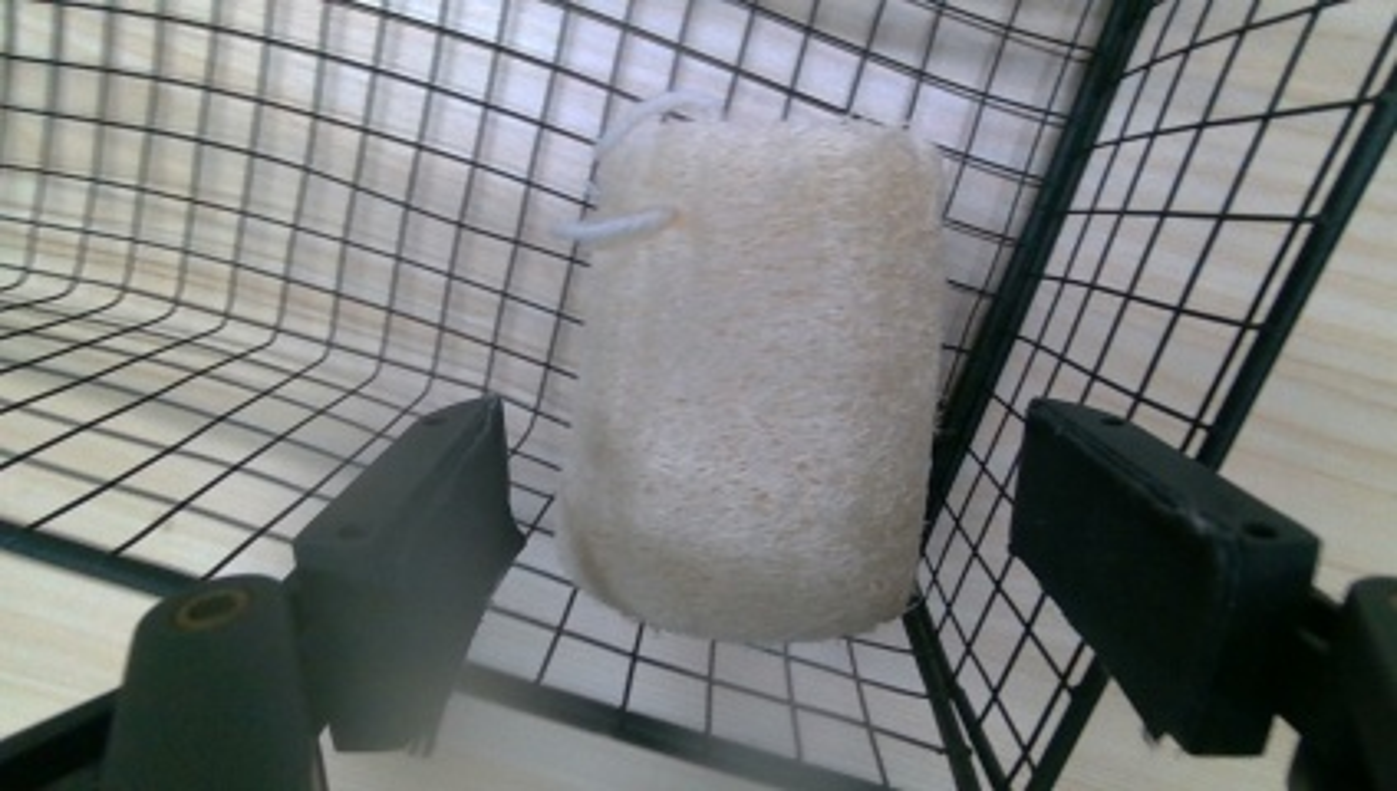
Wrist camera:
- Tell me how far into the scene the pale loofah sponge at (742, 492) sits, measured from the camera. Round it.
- About 11 centimeters
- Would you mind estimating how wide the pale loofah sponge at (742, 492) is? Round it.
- About 6 centimeters
